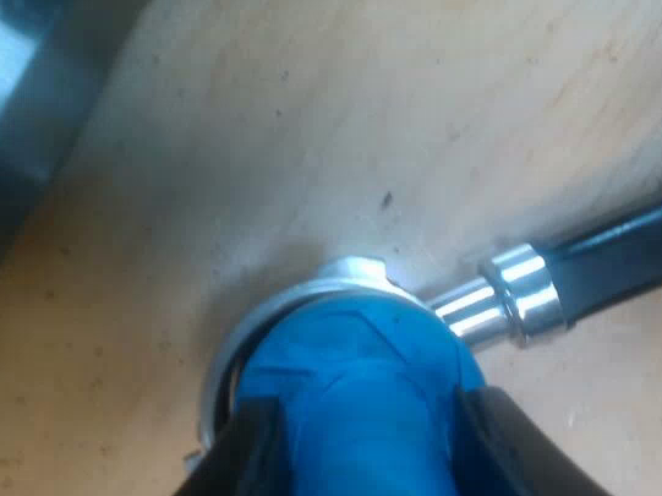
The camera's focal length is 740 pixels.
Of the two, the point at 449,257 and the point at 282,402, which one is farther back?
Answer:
The point at 449,257 is deeper.
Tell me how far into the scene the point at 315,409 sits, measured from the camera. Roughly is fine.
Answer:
It's roughly 12 cm from the lens.
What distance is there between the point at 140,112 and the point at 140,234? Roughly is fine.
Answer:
Just about 3 cm.
